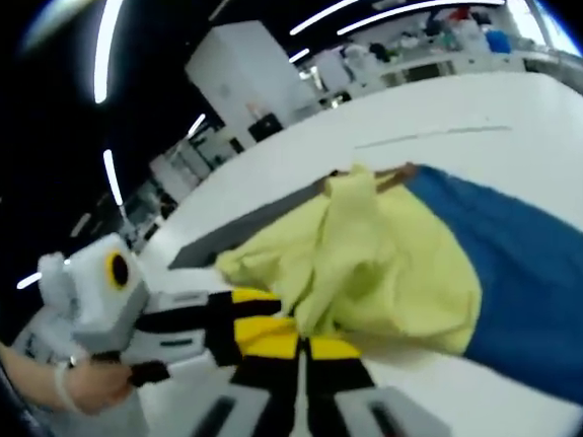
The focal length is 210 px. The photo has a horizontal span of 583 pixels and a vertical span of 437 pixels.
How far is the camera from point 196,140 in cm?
550.7

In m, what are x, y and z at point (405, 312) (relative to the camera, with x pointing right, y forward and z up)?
(0.066, 0.103, -0.054)

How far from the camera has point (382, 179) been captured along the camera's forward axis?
24.5cm

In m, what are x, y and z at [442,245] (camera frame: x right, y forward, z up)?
(0.115, 0.132, -0.019)

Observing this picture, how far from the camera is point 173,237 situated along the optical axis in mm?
763

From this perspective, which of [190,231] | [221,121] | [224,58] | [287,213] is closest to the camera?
[287,213]

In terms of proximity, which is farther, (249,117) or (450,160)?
(249,117)

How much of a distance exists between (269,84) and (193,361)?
2966 mm

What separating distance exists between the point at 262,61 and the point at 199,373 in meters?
3.21

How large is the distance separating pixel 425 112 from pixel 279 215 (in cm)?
38.4

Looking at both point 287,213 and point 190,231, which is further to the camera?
point 190,231

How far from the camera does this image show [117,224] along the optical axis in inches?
172.45

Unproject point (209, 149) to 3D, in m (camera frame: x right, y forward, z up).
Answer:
(-2.336, 5.532, 1.990)

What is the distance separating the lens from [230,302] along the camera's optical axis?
15.7cm

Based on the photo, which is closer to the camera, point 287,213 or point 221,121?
point 287,213

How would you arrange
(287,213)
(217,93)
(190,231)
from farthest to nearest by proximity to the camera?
(217,93) → (190,231) → (287,213)

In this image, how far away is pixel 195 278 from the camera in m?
0.35

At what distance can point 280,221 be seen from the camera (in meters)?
0.31

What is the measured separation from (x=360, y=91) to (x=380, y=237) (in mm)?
2305

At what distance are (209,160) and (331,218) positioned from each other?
638.9 centimetres

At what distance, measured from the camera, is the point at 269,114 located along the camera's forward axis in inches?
96.93

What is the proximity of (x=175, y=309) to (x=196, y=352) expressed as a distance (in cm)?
5.3

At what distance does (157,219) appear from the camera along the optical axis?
4.644ft
